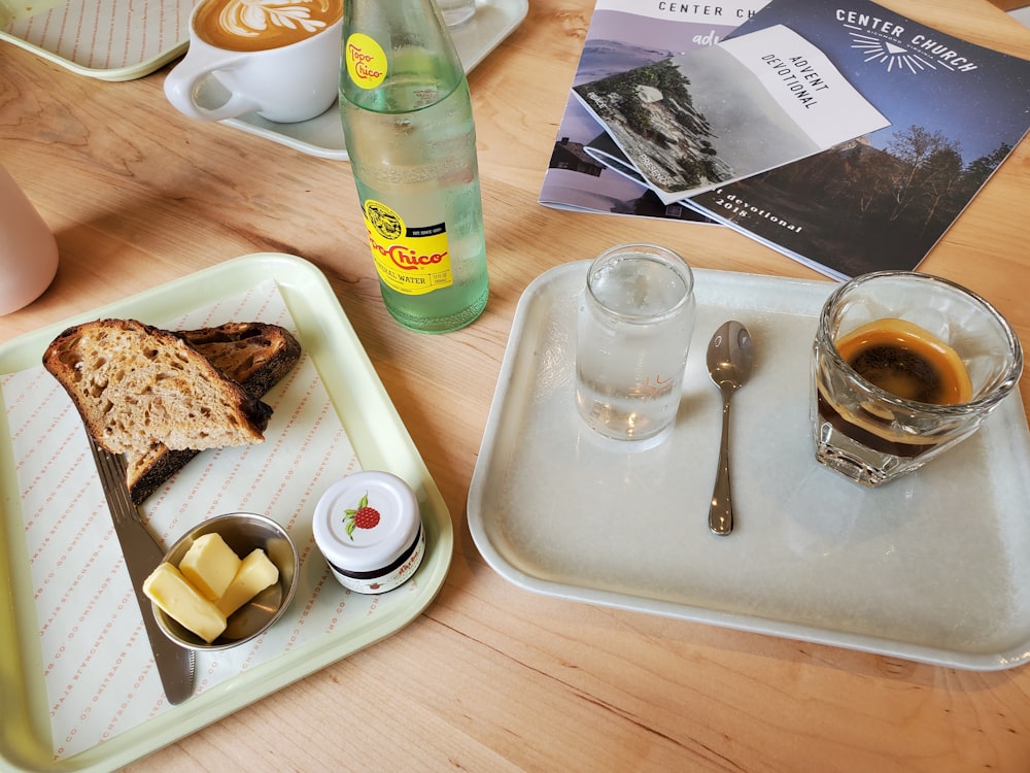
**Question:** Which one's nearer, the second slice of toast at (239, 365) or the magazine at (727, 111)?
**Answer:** second slice of toast

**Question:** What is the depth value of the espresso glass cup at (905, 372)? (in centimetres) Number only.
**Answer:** 48.7

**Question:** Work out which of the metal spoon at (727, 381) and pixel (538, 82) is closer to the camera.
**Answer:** metal spoon at (727, 381)

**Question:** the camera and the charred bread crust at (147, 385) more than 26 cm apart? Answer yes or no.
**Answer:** yes

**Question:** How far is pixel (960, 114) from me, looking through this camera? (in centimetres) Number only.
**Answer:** 64.7

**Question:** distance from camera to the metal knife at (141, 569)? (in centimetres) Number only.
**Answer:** 48.5

